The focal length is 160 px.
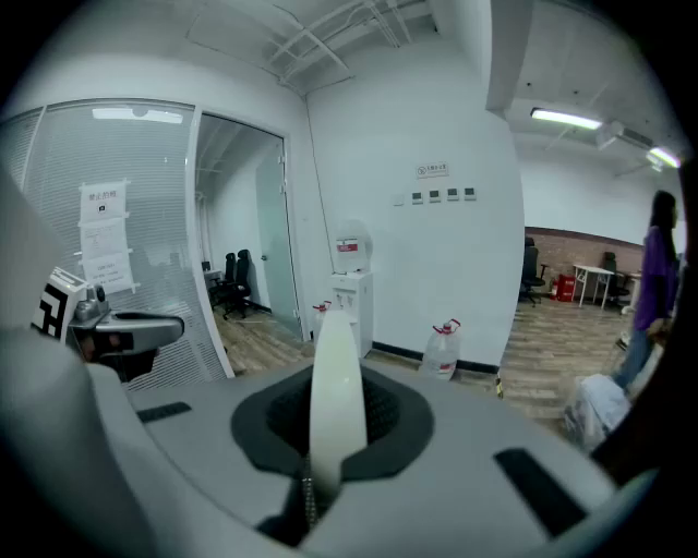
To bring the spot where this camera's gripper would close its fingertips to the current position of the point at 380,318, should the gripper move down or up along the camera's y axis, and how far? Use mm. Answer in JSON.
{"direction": "down", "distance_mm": 343}

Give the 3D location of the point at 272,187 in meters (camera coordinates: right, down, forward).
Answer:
(-0.812, -1.016, 1.636)

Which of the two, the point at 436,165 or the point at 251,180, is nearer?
the point at 436,165

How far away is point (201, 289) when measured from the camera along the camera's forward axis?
2.933ft

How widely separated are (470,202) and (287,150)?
1689mm

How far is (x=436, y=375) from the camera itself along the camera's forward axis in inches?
41.14

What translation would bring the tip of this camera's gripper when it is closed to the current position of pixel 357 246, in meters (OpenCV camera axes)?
(0.109, -0.301, 1.181)

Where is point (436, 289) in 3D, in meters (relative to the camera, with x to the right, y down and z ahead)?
(0.726, 0.089, 1.191)

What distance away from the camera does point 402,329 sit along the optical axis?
1.435 metres

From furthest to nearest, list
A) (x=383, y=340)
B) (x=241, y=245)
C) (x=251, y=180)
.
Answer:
(x=241, y=245) → (x=251, y=180) → (x=383, y=340)

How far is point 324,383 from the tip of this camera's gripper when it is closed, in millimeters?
36

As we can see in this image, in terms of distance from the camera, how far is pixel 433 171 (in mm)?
995

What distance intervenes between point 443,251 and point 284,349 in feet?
6.025

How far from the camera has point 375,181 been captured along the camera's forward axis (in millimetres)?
1252

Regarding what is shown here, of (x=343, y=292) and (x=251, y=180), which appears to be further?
(x=251, y=180)

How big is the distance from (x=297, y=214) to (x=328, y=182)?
0.448 metres

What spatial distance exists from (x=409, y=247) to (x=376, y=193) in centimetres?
53.1

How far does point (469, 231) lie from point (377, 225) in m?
0.712

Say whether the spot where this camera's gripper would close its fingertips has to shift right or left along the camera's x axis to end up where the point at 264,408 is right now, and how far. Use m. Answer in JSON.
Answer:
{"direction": "left", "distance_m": 0.025}

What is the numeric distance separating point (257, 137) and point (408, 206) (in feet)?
7.750

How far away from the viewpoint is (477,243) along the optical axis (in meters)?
0.956

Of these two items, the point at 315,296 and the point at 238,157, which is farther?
the point at 238,157

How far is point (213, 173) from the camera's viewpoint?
9.869 feet

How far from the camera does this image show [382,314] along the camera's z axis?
152.2 centimetres

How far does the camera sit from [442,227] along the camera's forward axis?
1071 millimetres

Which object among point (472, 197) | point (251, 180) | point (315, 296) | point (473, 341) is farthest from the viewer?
point (251, 180)

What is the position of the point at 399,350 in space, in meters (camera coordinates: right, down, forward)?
(0.543, 0.711, 1.492)
